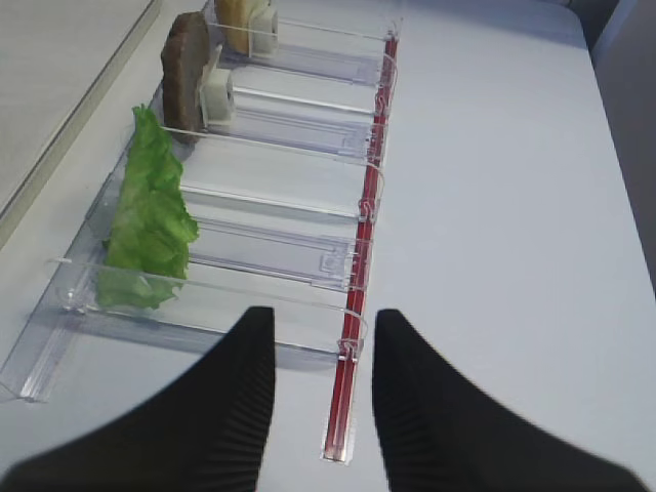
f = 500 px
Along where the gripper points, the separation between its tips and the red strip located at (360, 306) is 17.3 centimeters.
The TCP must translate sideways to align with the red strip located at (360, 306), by 2.0 centimeters right.
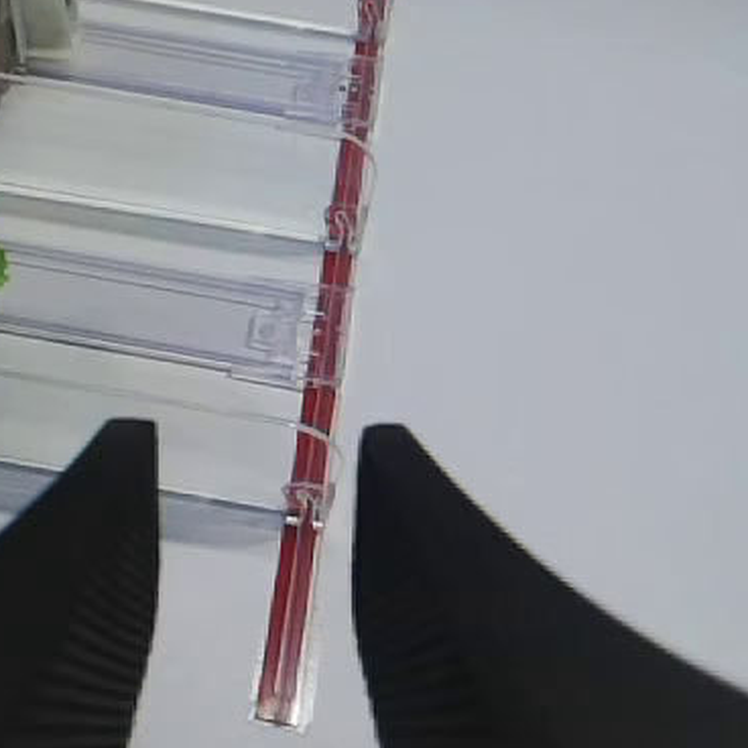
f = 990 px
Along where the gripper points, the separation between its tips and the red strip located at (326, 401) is 17.9 centimeters.
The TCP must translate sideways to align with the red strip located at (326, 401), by 2.0 centimeters right.
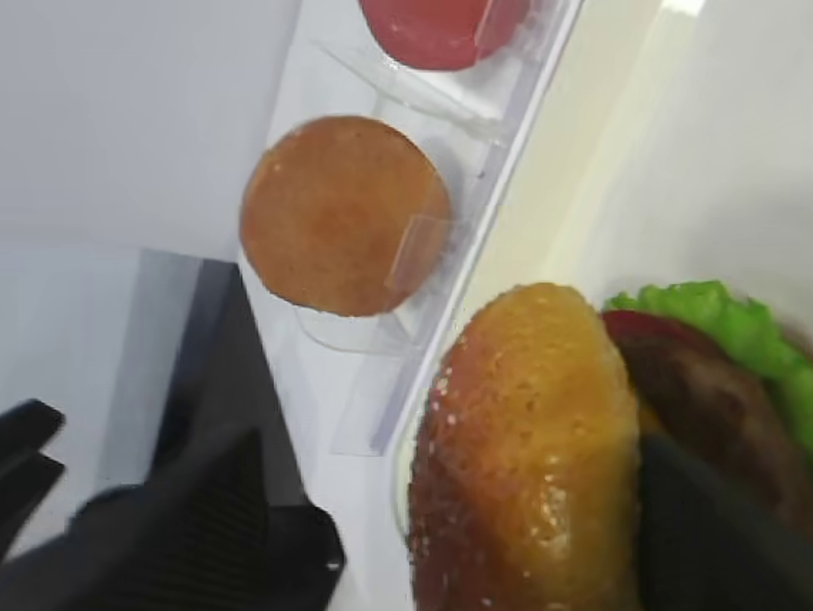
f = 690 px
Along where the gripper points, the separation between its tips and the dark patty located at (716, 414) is 2.7 centimeters.
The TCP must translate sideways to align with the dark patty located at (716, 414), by 5.6 centimeters right.
